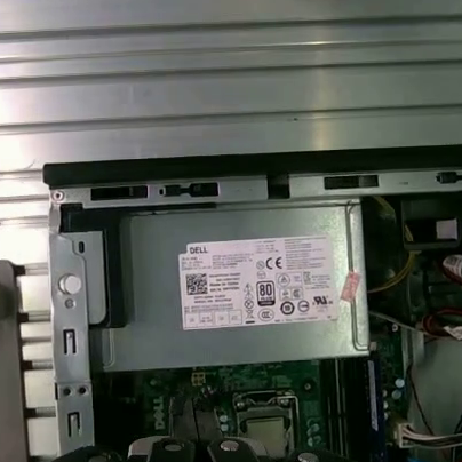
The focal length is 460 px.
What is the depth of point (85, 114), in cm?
38.2
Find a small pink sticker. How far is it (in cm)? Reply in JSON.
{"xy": [352, 280], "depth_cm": 22.6}
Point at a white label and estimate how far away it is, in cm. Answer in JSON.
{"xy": [271, 280], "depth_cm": 22.5}
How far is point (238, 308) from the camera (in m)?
0.23
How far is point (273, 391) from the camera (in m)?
0.36
